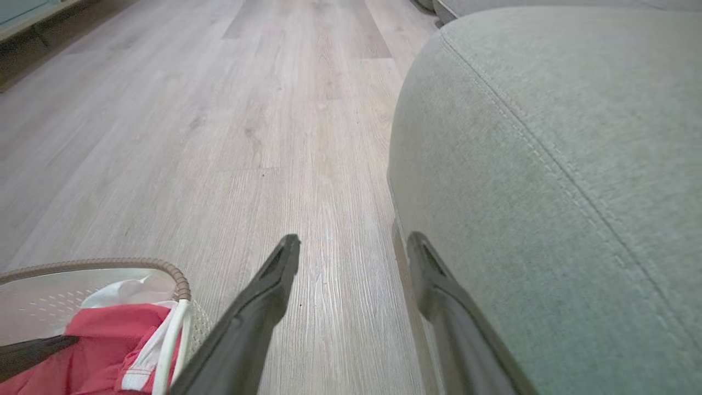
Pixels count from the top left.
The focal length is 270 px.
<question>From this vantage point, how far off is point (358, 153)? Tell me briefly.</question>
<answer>From the lens, point (358, 153) is about 69.3 cm away.</answer>
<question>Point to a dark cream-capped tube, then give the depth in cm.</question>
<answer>I don't see any dark cream-capped tube in this image.</answer>
